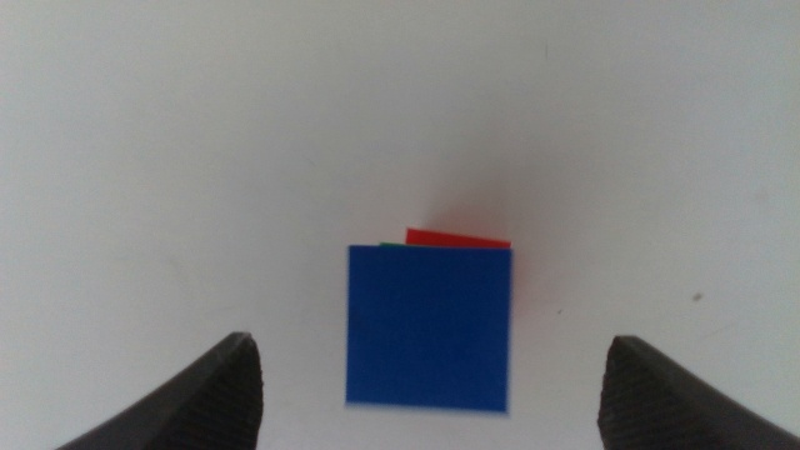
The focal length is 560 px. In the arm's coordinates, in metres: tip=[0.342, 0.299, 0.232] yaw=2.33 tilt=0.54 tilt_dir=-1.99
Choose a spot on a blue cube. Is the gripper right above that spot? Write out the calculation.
Blue cube: at (430, 328)
Going straight down, the gripper lands at: (466, 349)
Offset right in the image ≈ -0.011 m
Offset up in the image ≈ 0.007 m
Image right, in the arm's axes = (cos(yaw), sin(yaw)) = (cos(2.33), sin(2.33)) = (-0.688, 0.725)
Image up, in the arm's axes = (-sin(yaw), cos(yaw)) = (-0.725, -0.688)
Move = offset right × image right + offset up × image up = -0.011 × (-0.688, 0.725) + 0.007 × (-0.725, -0.688) = (0.002, -0.013) m
Goal = tip + move = (0.342, 0.299) + (0.002, -0.013) = (0.344, 0.286) m
Distance to move = √(0.002² + (-0.013)²) = 0.013 m
Lined up (within 0.02 m)? 0.013 < 0.02, so yes
